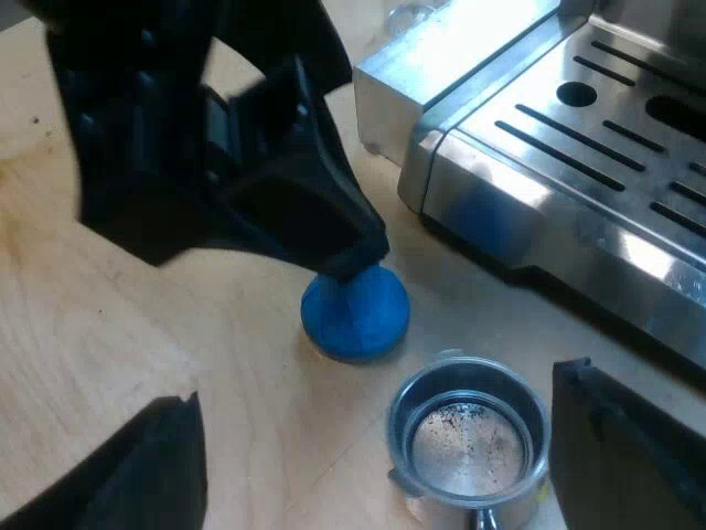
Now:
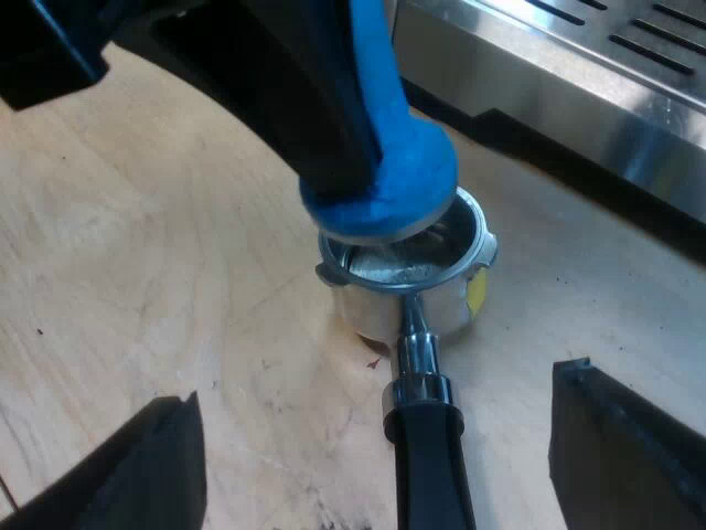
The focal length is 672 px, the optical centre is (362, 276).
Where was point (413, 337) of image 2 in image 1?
out of view
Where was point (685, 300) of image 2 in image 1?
out of view
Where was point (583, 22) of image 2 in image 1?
[622, 187]
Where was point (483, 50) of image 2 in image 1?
[525, 213]
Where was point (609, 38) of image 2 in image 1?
[651, 206]
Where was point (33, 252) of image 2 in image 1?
[80, 425]
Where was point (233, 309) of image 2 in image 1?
[290, 489]
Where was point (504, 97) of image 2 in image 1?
[546, 257]
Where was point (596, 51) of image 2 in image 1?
[641, 223]
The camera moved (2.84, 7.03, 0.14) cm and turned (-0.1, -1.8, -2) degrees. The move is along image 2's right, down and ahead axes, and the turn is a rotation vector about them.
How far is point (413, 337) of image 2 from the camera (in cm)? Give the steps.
In image 1: out of view, so can't triangulate
Estimated depth ≈ 22.8 cm
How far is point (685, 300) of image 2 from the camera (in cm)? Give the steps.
In image 1: out of view, so can't triangulate
Estimated depth ≈ 25.8 cm
